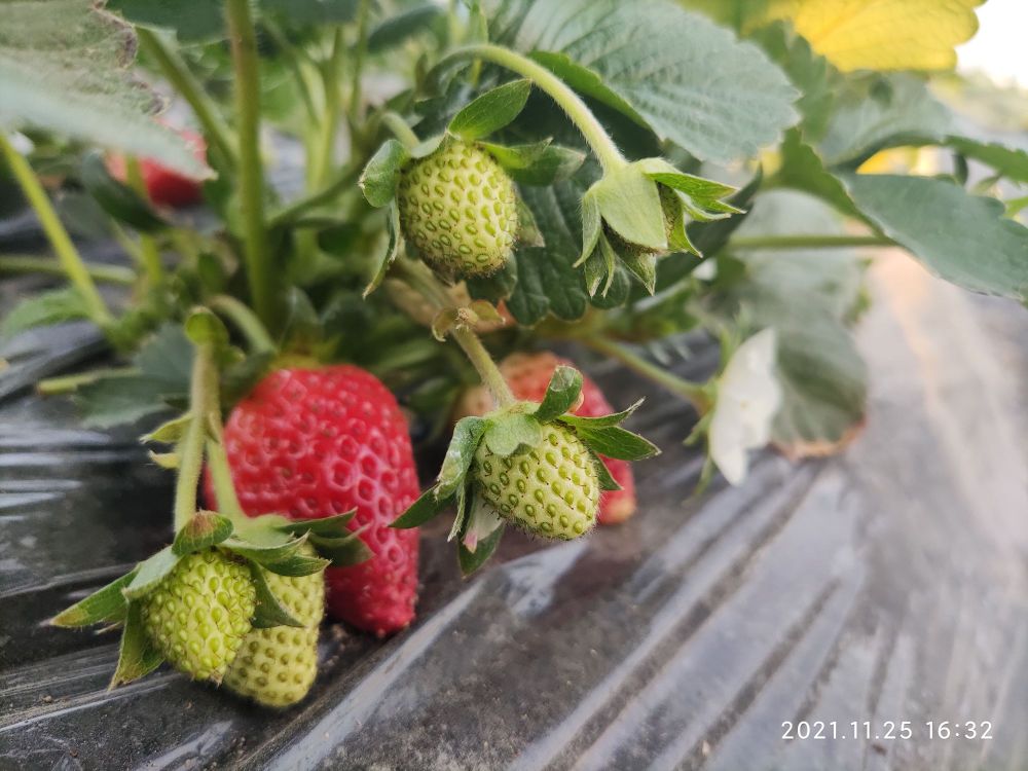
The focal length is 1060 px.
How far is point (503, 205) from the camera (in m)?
0.133
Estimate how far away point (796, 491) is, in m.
0.228
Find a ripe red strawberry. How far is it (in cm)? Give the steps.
Position in the image: (332, 477)
Edge pixels: (279, 370), (408, 623)
Size in the image = sqrt((408 - 279)^2 + (623 - 370)^2) = 284 px
True size ≈ 4.1 cm
Depth = focal length * true size / size in the image = 1060 * 4.1 / 284 = 15.3 cm
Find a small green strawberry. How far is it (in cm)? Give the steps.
Position in the image: (282, 648)
Edge pixels: (259, 703), (313, 549)
Size in the image = sqrt((313 - 259)^2 + (703 - 549)^2) = 163 px
True size ≈ 2.1 cm
Depth = focal length * true size / size in the image = 1060 * 2.1 / 163 = 13.7 cm
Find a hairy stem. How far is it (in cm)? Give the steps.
Position in the image: (195, 434)
Edge pixels: (177, 530), (210, 343)
Size in the image = sqrt((210 - 177)^2 + (530 - 343)^2) = 190 px
True size ≈ 2.6 cm
Depth = focal length * true size / size in the image = 1060 * 2.6 / 190 = 14.5 cm
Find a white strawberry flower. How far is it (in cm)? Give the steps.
Position in the image: (745, 405)
Edge pixels: (727, 479), (766, 329)
Size in the image = sqrt((766 - 727)^2 + (479 - 329)^2) = 155 px
True size ≈ 2.9 cm
Depth = focal length * true size / size in the image = 1060 * 2.9 / 155 = 19.8 cm
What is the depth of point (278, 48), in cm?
18.0
